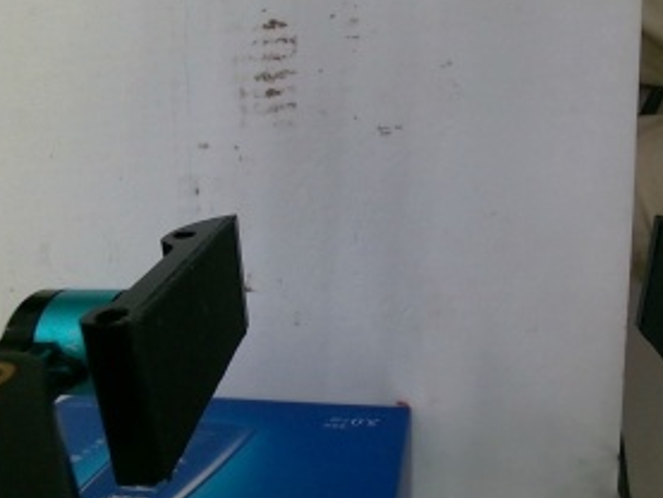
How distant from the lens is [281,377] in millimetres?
373

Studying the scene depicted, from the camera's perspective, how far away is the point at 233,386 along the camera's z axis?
38.1cm

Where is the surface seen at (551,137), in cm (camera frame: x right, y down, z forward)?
(14.2, -7.2, 31.8)

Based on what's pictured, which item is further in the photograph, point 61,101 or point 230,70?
point 61,101

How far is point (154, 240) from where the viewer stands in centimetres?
38.3

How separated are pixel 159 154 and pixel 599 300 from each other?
315mm

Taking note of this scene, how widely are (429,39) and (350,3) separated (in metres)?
0.058

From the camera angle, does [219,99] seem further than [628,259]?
Yes

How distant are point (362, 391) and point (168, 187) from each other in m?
0.195

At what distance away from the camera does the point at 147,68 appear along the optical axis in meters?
0.373

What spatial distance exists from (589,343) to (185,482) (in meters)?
0.260

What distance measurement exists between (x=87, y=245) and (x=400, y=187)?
0.229 m

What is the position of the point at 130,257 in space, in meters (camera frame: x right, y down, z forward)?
(-0.141, 0.006, 0.389)

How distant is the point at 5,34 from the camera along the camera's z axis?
39.3 centimetres

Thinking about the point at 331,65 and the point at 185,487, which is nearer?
the point at 185,487

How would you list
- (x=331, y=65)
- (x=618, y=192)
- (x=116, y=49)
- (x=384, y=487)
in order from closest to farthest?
(x=384, y=487)
(x=618, y=192)
(x=331, y=65)
(x=116, y=49)

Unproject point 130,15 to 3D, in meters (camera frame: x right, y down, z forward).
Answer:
(-0.137, -0.161, 0.372)

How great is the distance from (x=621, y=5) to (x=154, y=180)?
0.331 metres

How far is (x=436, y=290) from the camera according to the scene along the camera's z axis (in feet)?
1.127

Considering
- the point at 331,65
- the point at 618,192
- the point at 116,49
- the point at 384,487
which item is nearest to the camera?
the point at 384,487

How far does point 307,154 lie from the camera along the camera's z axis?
35.4cm

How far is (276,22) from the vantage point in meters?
0.350

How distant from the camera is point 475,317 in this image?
0.340m
